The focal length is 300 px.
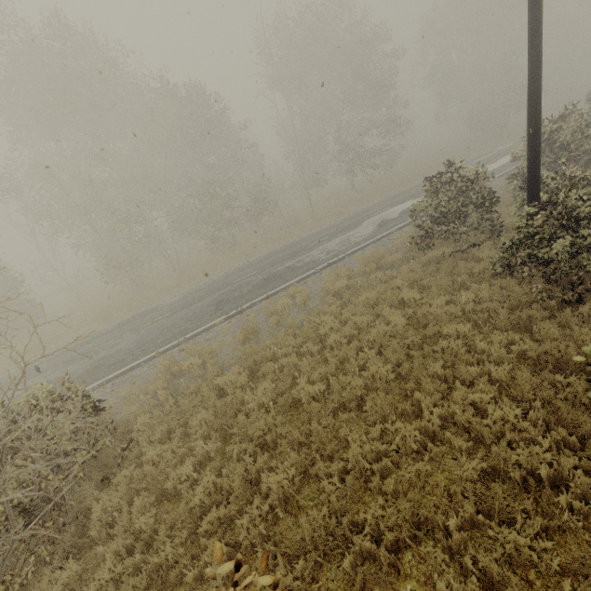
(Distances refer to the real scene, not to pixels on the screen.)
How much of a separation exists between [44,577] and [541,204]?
466 inches

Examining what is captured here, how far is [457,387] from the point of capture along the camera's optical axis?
5.80m

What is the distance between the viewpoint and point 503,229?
37.8ft

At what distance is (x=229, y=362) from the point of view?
945cm

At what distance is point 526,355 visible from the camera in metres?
6.08

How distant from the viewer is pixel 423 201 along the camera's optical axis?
1088 cm

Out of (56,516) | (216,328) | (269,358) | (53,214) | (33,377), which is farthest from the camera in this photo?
(53,214)

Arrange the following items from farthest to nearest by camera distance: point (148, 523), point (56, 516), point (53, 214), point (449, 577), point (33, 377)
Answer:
point (53, 214) > point (33, 377) > point (56, 516) > point (148, 523) > point (449, 577)

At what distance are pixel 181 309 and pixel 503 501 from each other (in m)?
14.0

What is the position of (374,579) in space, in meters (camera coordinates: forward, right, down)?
(3.83, 1.01, 3.64)

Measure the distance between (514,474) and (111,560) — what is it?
6068mm

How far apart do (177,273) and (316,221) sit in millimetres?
12339

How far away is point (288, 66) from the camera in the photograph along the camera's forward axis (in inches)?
970

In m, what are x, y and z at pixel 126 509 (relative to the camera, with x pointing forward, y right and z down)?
(5.60, -3.19, 4.02)

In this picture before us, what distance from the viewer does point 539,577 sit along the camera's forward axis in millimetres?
3389

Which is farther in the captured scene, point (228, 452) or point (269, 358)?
point (269, 358)

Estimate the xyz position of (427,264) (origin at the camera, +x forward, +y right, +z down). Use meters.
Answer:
(10.86, 4.81, -1.12)

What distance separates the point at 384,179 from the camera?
32.5 meters

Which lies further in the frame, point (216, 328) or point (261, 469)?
point (216, 328)

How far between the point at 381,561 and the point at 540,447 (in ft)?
9.39

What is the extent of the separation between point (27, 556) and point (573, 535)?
8169 mm

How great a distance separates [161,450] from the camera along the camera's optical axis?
6845mm

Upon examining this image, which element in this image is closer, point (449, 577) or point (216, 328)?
point (449, 577)
